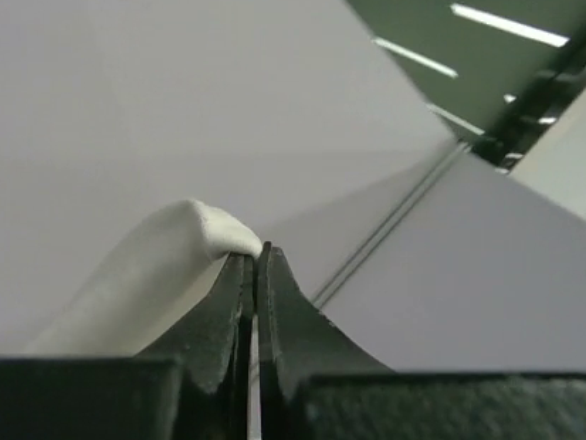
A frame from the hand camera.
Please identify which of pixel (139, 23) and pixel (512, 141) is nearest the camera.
Pixel (139, 23).
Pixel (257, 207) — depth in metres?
1.07 meters.
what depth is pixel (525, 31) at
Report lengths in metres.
1.49 meters.
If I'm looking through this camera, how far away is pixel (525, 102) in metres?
1.64 meters.
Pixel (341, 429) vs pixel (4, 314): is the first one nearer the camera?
Yes.
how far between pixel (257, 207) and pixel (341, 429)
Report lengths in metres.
1.05 meters.
